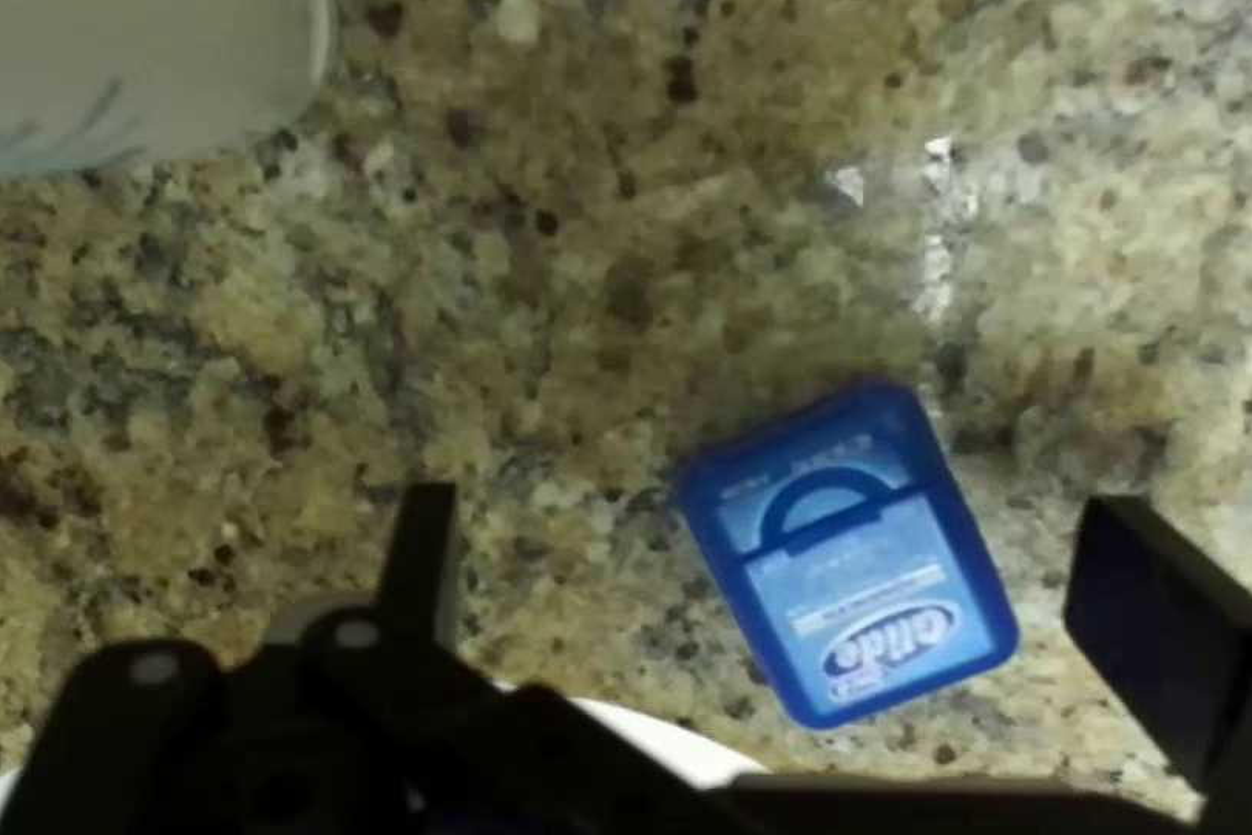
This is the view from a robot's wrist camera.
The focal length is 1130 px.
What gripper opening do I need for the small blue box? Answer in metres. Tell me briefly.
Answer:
Approximately 0.039 m.
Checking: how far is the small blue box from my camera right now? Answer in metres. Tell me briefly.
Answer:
Depth: 0.174 m.
